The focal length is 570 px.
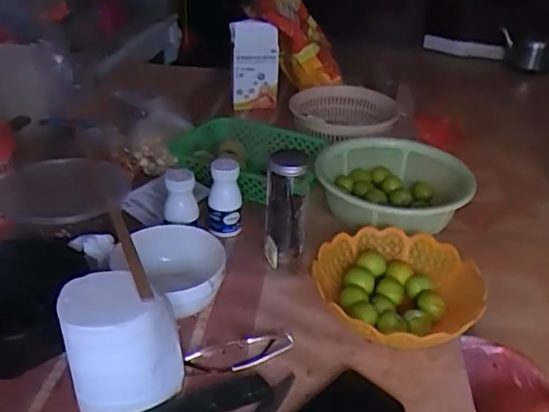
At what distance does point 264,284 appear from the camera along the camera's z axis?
0.725 meters

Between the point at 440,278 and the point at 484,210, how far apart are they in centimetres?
101.1

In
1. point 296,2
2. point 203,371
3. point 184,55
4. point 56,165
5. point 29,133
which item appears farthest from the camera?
point 184,55

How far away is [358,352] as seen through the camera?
0.645 meters

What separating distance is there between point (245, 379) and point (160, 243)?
0.217m

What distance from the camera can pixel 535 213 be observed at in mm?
1688

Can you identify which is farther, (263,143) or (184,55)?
(184,55)

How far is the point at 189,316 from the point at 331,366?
17.4 centimetres

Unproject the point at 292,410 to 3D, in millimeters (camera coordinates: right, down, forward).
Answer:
(18, 205, 567)

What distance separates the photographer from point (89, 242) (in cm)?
66.9

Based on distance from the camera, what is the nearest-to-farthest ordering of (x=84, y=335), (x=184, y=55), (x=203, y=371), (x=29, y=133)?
(x=84, y=335)
(x=203, y=371)
(x=29, y=133)
(x=184, y=55)

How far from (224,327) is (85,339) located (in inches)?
7.98

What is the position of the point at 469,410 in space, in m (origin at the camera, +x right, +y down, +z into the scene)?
(0.198, 0.208, 0.575)

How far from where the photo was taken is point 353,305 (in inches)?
26.06

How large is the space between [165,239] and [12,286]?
0.186 meters

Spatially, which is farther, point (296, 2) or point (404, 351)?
point (296, 2)

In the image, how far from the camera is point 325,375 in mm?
619

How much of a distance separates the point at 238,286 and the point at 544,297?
92.5 centimetres

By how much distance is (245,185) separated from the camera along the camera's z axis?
2.894 ft

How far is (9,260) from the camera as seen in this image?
2.187 ft

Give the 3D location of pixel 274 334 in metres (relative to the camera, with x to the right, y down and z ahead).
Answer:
(-0.001, 0.148, 0.649)

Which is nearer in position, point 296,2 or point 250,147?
point 250,147

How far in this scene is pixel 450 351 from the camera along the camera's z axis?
0.640m
